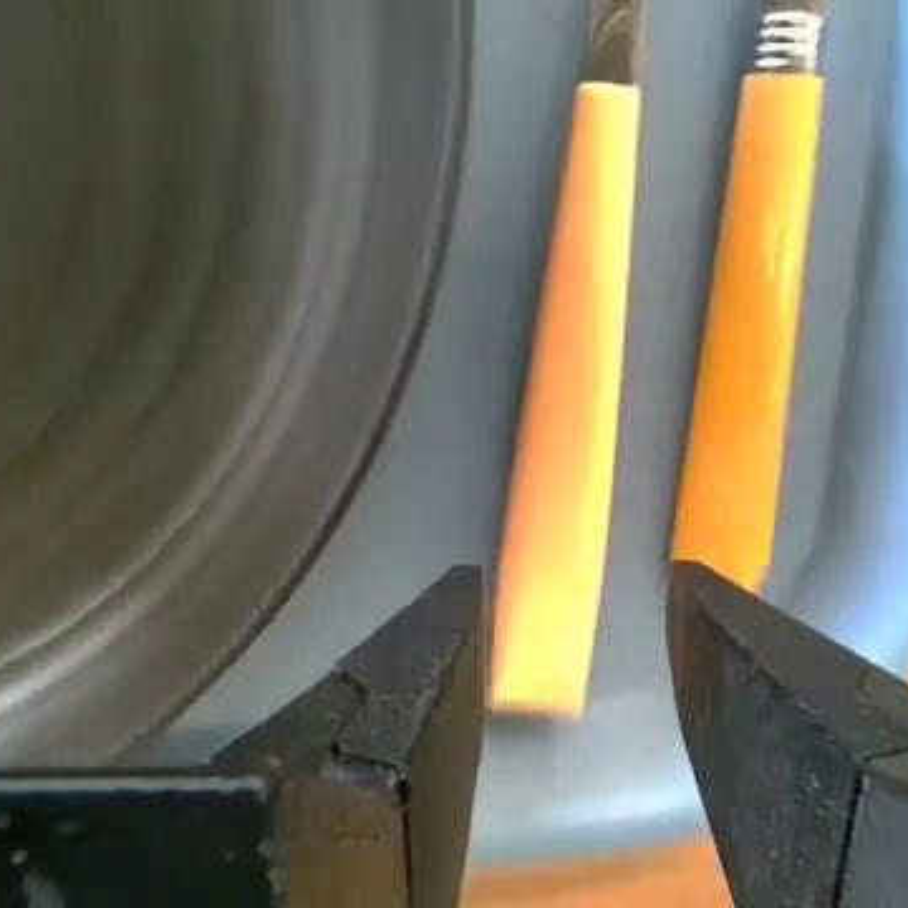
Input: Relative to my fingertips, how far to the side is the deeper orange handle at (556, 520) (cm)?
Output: 0.2 cm to the left.
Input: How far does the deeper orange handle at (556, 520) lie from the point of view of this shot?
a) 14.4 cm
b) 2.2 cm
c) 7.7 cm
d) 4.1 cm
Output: a
